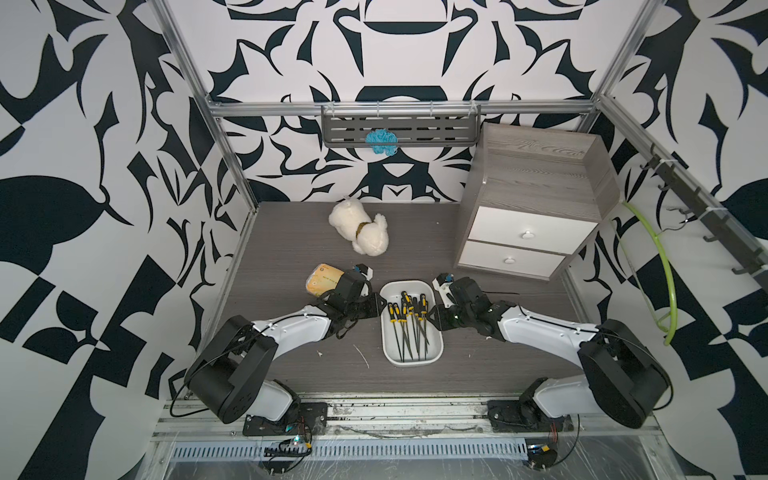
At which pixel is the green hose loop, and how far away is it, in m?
(646, 219), 0.734 m
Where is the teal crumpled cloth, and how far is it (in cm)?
(383, 141), 92.8 cm
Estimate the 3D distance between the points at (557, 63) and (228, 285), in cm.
123.7
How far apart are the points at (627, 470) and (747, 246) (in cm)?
54.8
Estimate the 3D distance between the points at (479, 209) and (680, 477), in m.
0.762
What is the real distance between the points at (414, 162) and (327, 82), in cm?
40.5
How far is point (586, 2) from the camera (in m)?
0.756
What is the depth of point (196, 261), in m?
0.912
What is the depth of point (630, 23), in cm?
79.3
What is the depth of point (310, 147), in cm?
107.1
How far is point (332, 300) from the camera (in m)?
0.711
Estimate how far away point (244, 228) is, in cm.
120.9
